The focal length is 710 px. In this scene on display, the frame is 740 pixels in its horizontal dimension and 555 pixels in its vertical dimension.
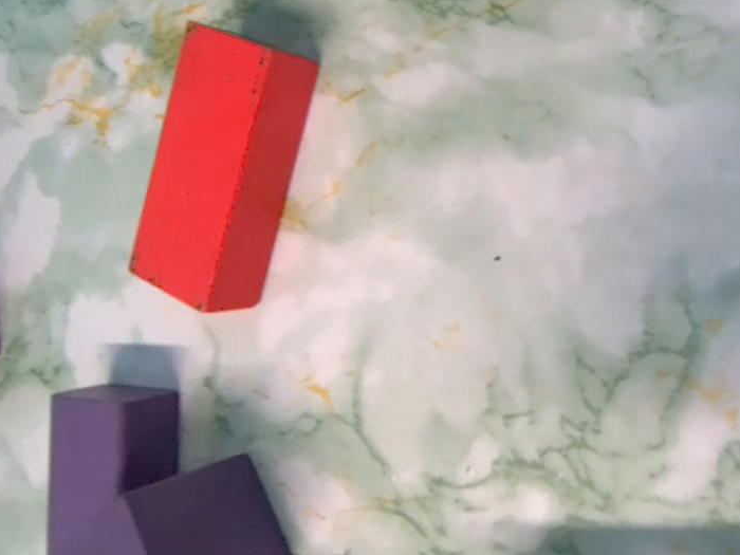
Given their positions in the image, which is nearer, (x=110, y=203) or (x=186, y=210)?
(x=186, y=210)

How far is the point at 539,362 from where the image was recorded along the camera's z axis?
0.150 meters

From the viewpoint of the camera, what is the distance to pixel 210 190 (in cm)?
18.7

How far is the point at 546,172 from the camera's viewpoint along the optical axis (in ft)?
0.480

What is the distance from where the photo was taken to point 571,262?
0.471 feet

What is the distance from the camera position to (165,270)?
0.645ft

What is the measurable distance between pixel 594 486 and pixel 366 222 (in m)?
0.077

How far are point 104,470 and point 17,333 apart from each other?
0.227 feet

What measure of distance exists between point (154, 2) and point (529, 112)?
0.400ft

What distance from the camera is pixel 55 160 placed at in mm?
250

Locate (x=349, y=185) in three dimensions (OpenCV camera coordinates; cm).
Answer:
(-0.3, -2.1, 18.1)

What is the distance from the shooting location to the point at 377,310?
0.176 metres

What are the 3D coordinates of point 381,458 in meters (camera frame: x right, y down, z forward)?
(0.005, 0.038, 0.177)

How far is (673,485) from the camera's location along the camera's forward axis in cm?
13.2

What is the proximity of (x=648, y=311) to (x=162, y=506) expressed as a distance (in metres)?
0.114

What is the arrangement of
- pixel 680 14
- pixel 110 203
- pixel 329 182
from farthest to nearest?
1. pixel 110 203
2. pixel 329 182
3. pixel 680 14

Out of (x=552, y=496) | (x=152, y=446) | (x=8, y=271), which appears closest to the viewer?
(x=552, y=496)

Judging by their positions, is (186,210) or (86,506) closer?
(186,210)

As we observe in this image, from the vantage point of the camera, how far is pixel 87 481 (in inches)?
8.51

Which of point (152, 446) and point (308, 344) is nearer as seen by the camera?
point (308, 344)

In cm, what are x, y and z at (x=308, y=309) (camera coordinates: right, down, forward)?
(-1.2, 0.6, 19.0)

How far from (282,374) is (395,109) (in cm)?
6.8
